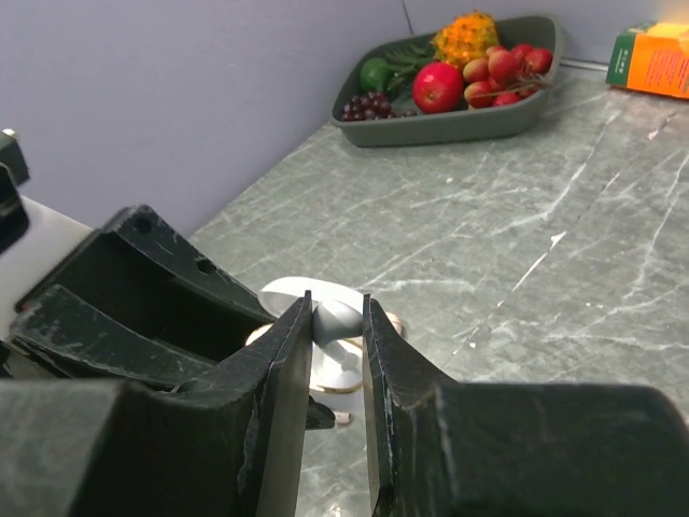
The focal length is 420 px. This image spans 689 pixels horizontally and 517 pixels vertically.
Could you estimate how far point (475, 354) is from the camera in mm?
434

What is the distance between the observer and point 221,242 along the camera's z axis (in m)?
0.71

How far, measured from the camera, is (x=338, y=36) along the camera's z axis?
31.58 inches

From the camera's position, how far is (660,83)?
54.1 cm

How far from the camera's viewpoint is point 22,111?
0.56 meters

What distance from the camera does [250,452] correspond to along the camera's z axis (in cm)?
6.9

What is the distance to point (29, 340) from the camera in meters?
0.15

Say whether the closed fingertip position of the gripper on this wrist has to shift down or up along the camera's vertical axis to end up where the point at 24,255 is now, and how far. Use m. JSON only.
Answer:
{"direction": "up", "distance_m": 0.019}

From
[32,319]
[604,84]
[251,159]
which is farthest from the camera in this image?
[251,159]

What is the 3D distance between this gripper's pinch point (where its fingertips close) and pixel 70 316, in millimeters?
102

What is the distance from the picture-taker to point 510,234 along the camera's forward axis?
0.51 m

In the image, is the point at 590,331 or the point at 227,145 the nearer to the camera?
the point at 590,331

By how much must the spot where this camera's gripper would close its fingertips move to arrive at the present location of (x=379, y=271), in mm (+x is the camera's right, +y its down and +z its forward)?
(40, 2, 397)

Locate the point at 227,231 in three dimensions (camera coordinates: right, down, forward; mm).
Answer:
(-213, -43, 723)

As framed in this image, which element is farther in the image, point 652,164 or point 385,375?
point 652,164

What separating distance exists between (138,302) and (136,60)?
22.52 inches

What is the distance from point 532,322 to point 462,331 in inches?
2.80

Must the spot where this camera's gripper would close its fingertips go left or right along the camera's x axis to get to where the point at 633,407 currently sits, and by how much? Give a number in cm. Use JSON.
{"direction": "right", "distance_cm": 2.7}

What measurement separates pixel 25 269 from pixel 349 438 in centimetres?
33.8

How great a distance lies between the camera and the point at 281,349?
0.321 ft

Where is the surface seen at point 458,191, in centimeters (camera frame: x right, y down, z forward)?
(14.6, -8.9, 58.4)

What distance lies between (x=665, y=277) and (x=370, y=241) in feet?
1.10

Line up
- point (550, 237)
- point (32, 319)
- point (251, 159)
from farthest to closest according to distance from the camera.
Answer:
point (251, 159)
point (550, 237)
point (32, 319)

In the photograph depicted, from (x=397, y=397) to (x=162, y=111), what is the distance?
0.73m

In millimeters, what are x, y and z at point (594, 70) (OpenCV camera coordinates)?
(372, -284, 642)

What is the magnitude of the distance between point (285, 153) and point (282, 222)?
216 mm
